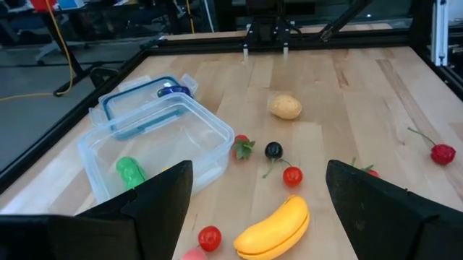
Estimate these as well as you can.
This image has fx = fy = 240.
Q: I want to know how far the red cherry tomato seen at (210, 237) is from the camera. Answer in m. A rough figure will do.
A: Looks like 0.24 m.
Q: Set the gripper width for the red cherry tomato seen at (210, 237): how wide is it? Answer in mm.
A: The red cherry tomato seen at (210, 237): about 24 mm.
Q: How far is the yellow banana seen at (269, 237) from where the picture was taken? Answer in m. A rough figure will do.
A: It's 0.23 m away.
